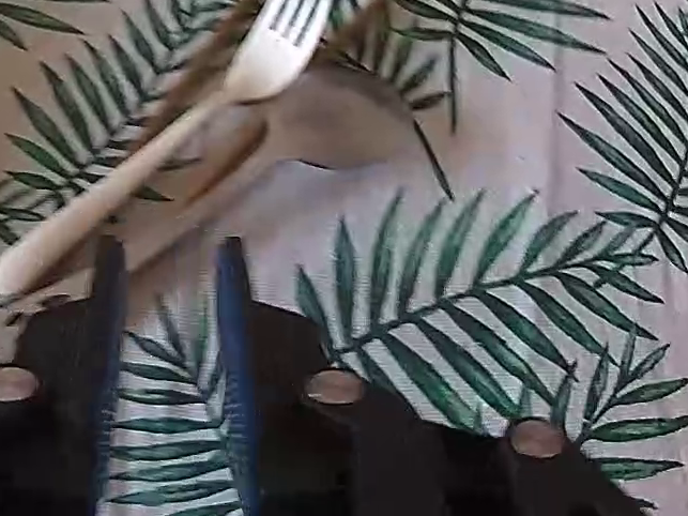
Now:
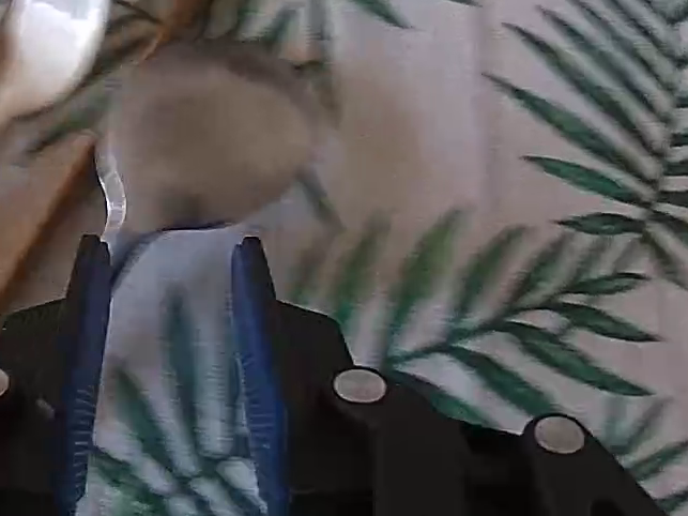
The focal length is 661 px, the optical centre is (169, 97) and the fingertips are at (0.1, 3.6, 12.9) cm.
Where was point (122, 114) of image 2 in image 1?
[284, 108]
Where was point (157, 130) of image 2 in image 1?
[306, 122]
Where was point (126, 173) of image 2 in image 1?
[280, 145]
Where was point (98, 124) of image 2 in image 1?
[270, 113]
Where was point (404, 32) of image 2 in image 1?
[506, 82]
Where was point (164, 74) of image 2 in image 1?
[315, 87]
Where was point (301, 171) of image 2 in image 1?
[431, 156]
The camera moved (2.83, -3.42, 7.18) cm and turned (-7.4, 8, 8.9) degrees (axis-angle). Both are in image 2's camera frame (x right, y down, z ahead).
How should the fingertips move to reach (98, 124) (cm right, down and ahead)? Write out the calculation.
Match in image 1: (270, 113)
Lens distortion: small
With the camera's turn undone = (270, 113) rotated by (7.4, -8, -8.9) degrees = (172, 19)
Shift in y = 19 − 124 = -105 px
Pixels from centre = 19 − 97 = -78 px
Depth = (focal length × move down − pixels from centre × move ahead) ÷ shift = (661 × (-3.42) − (-78) × 7.18) ÷ (-105) = (-2260.62 − (-560.04)) ÷ (-105) = -1700.58 ÷ (-105) = 16.2 cm
Right of the camera = (x − centre x) × depth ÷ focal length = (98 − 169) × 16.2 ÷ 661 = -1.7 cm
Down from the camera = (y − centre y) × depth ÷ focal length = (124 − 97) × 16.2 ÷ 661 = 0.7 cm
Offset = (right, down, depth) − fingertips = (-1.7, 0.7, 16.2) − (0.1, 3.6, 12.9) = (-1.8, -2.9, 3.3) cm
If I closed now, would that point be between the fingertips? no
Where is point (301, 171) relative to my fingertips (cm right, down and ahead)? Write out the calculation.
Match in image 1: (431, 156)
Lens distortion: large, but it has little effect on this depth
With the camera's turn undone = (431, 156) rotated by (7.4, -8, -8.9) degrees = (329, 37)
Shift in y = 37 − 171 = -134 px
Pixels from centre = 37 − 97 = -60 px
Depth = (focal length × move down − pixels from centre × move ahead) ÷ shift = (661 × (-3.42) − (-60) × 7.18) ÷ (-134) = (-2260.62 − (-430.8)) ÷ (-134) = -1829.82 ÷ (-134) = 13.7 cm
Right of the camera = (x − centre x) × depth ÷ focal length = (301 − 169) × 13.7 ÷ 661 = 2.7 cm
Down from the camera = (y − centre y) × depth ÷ focal length = (171 − 97) × 13.7 ÷ 661 = 1.5 cm
Offset = (right, down, depth) − fingertips = (2.7, 1.5, 13.7) − (0.1, 3.6, 12.9) = (2.6, -2.1, 0.8) cm
If I closed now, would that point be between the fingertips? no
